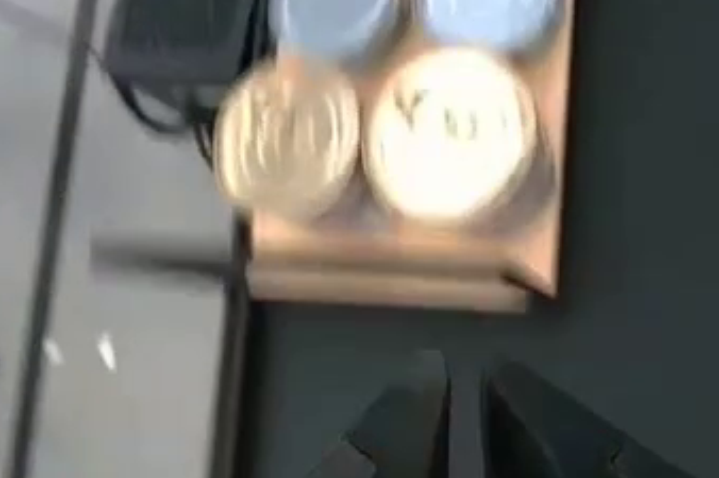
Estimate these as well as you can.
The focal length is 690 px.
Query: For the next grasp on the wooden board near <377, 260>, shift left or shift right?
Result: left
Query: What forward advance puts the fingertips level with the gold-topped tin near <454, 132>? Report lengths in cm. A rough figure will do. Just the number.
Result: 24
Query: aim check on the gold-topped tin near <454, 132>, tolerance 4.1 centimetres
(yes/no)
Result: Yes
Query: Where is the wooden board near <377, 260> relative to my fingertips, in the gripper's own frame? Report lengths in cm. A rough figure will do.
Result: left by 2, then down by 8, then forward by 30
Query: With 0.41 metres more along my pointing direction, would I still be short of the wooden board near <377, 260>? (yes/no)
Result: No
